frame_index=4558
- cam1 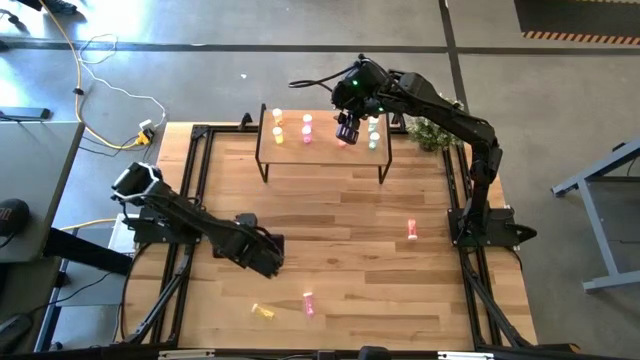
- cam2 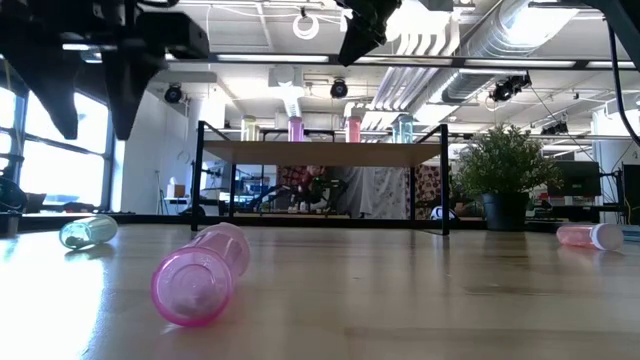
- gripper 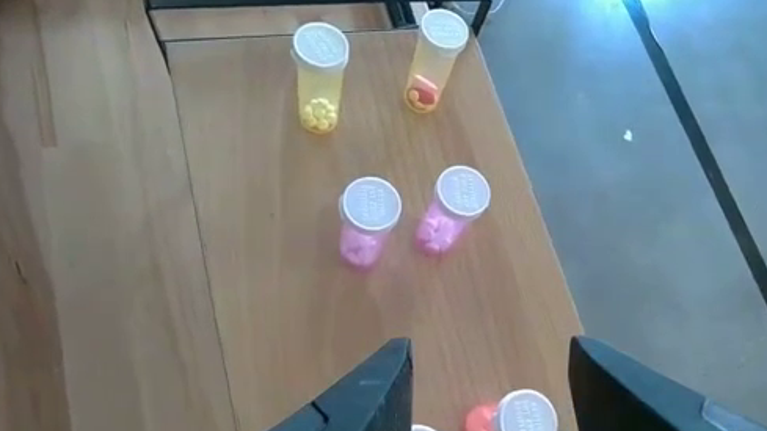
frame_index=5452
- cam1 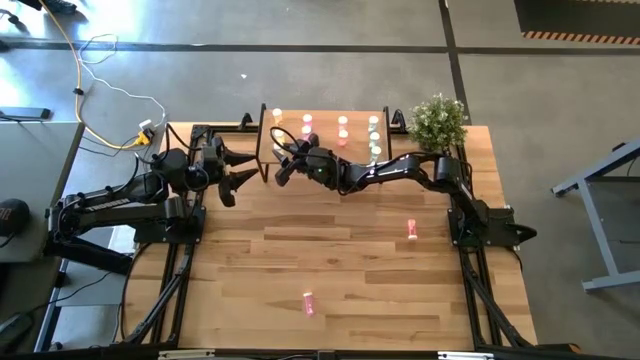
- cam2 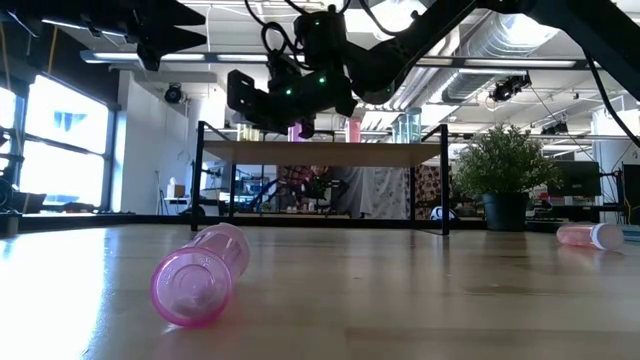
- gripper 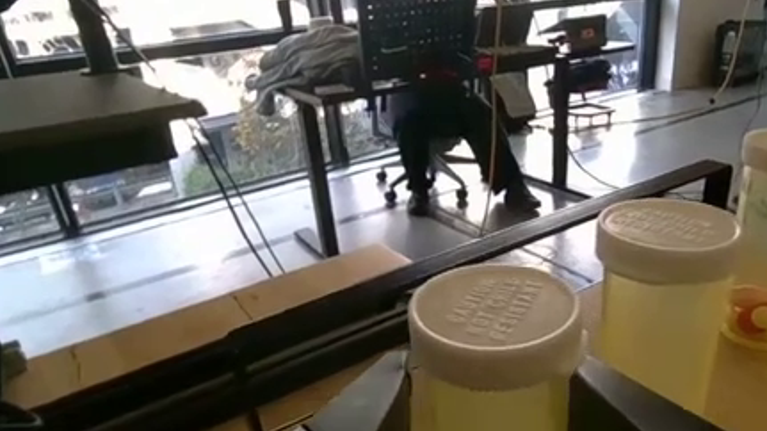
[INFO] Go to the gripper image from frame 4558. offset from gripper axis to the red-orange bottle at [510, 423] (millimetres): 14 right / 79 down
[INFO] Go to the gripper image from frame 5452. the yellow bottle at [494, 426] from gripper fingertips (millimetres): 20
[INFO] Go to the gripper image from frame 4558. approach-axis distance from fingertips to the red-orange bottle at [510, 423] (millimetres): 80
